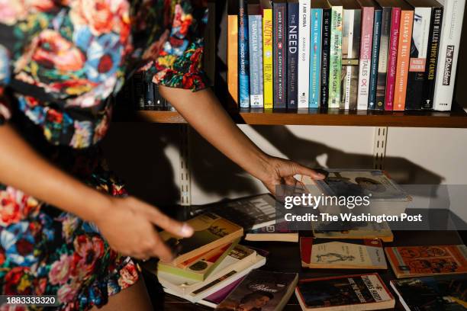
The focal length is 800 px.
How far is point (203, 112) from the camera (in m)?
1.43
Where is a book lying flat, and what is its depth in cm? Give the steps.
Position in the image: (217, 277)
Edges: (166, 292), (262, 257)
Span in pixels = sqrt((262 - 166)^2 + (292 - 257)^2) = 102 px
Physical span ≈ 19.4 cm
Distance = focal length * physical span / span in pixels = 800 * 19.4 / 102 = 152.2 cm
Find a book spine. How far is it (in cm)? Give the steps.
Position in the image: (365, 57)
Edges: (362, 109), (368, 7)
Span in pixels = sqrt((368 - 362)^2 + (109 - 7)^2) = 102 px
Physical span ≈ 19.8 cm
Distance = focal length * physical span / span in pixels = 800 * 19.8 / 102 = 155.3 cm
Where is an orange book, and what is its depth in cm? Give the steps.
Position in the image: (403, 57)
Edges: (398, 110), (407, 4)
Span in pixels = sqrt((407 - 398)^2 + (110 - 4)^2) = 106 px
Physical span ≈ 20.4 cm
Distance = focal length * physical span / span in pixels = 800 * 20.4 / 106 = 154.0 cm
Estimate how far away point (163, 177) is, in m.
1.85
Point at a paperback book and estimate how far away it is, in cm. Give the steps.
Position in the image: (342, 254)
Edges: (300, 251), (384, 256)
Span in pixels = sqrt((384 - 300)^2 + (256 - 251)^2) = 84 px
Physical span ≈ 16.9 cm
Distance = focal length * physical span / span in pixels = 800 * 16.9 / 84 = 161.0 cm
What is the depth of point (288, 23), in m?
1.53
